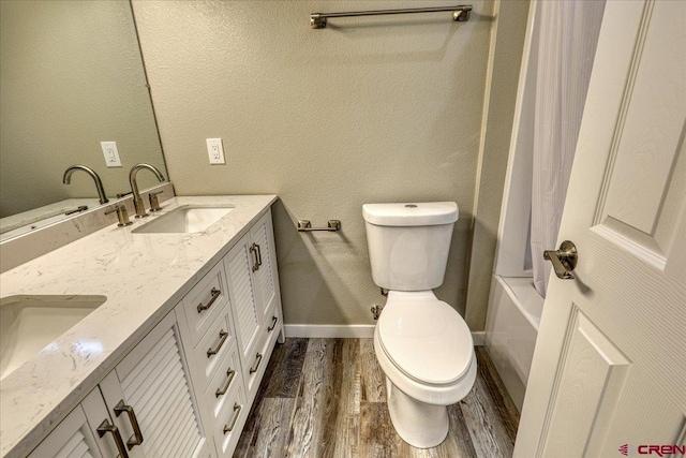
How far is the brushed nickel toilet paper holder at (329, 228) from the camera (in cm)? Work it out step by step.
Endpoints: (297, 225), (341, 225)
Real span ≈ 23.0 cm
Apparent span = 341 - 297 = 44 px
Focal length ≈ 320 px
Distance from the camera = focal length * real span / apparent span = 320 * 23.0 / 44 = 167.3 cm
